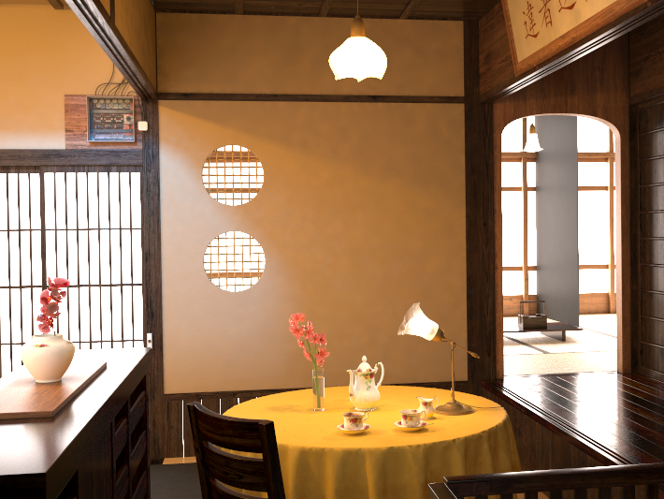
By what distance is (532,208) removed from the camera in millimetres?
14703

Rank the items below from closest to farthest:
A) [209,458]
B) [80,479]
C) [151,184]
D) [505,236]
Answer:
[80,479], [209,458], [151,184], [505,236]

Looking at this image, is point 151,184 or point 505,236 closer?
point 151,184

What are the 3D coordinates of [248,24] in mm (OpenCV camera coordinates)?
(-574, -1547, 5760)

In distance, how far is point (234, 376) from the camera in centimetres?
580

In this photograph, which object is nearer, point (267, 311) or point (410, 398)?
point (410, 398)

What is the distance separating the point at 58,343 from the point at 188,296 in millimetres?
2665

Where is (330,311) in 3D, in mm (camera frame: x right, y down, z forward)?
(-8, 435, 5855)

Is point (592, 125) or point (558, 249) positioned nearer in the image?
point (558, 249)

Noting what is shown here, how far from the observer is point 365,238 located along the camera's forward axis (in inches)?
231

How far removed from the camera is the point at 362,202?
5866 mm

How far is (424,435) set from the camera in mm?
3352

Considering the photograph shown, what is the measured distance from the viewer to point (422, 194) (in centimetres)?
591

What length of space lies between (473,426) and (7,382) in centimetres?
187

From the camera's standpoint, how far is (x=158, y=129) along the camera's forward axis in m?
5.71

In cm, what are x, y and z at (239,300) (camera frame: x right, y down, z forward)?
(-64, 35, 579)

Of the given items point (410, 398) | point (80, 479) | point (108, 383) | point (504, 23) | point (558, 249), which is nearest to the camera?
point (80, 479)

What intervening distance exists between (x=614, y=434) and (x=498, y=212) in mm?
2110

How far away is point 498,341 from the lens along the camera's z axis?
5.99 meters

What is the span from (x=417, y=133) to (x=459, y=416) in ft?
8.89

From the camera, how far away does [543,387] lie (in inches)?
222

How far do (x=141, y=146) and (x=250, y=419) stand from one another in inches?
139

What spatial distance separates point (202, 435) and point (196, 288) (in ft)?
9.97
